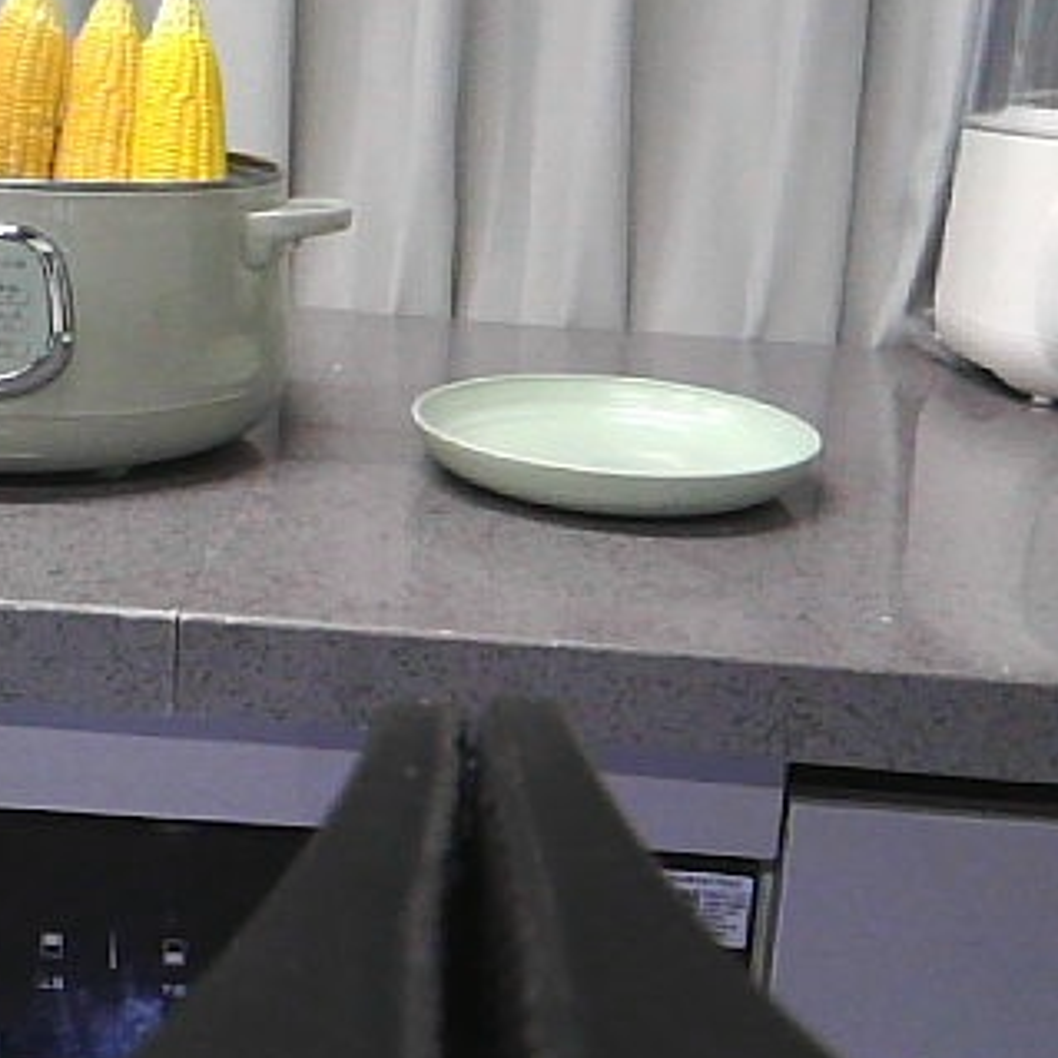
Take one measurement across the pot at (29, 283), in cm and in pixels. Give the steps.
Actual size ≈ 12.2 cm
Edges: (18, 470), (35, 182)
Size in pixels = √((35 - 18)² + (470 - 182)²) = 289 px
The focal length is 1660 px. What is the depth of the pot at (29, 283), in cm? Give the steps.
Distance = focal length · actual size / size in pixels = 1660 · 12.2 / 289 = 70.1 cm
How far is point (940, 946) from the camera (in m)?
0.627
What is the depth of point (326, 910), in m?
0.088
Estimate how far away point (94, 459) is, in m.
0.719
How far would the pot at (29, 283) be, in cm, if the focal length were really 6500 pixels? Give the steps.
Distance = focal length · actual size / size in pixels = 6500 · 12.2 / 289 = 274.4 cm
